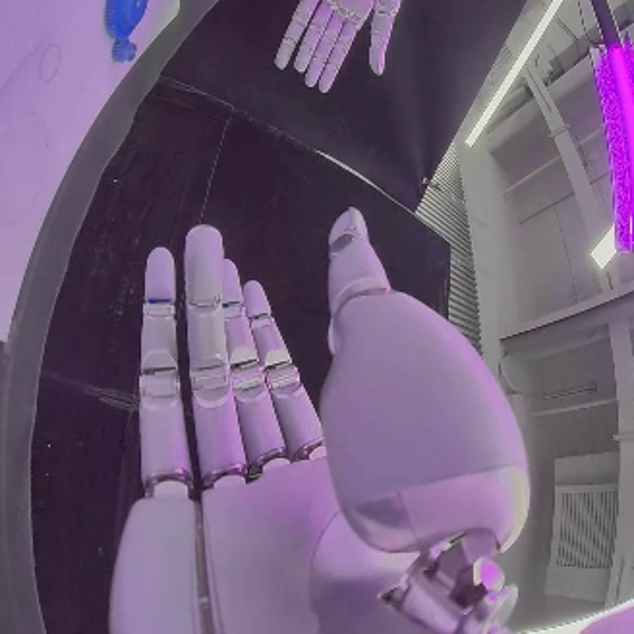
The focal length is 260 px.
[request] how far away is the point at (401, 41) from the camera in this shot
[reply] 75.1 centimeters, roughly.
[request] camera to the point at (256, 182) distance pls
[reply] I'd say 83.9 centimeters.
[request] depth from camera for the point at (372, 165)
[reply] Maybe 111.2 centimeters.
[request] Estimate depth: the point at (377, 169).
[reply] Maybe 112.6 centimeters.
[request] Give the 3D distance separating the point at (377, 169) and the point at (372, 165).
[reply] Looks like 3.4 centimeters.
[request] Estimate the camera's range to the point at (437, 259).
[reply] Around 115.2 centimeters.
